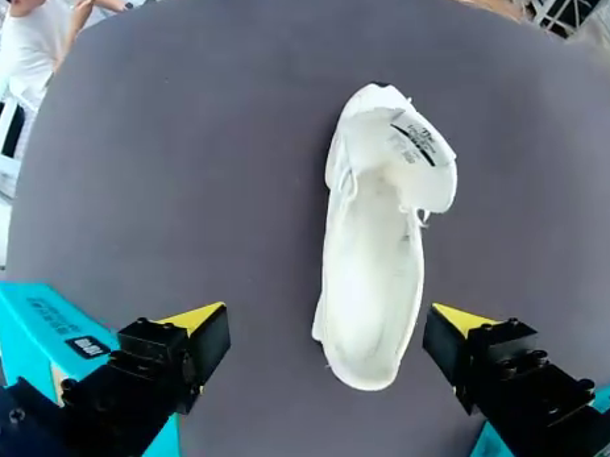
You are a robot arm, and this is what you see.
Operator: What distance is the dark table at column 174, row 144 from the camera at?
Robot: ~13.4 inches
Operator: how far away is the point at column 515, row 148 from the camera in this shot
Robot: ~10.7 inches
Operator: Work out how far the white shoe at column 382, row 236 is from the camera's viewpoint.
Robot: ~8.2 inches
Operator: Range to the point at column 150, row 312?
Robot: ~12.6 inches
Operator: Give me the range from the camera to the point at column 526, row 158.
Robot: ~10.6 inches
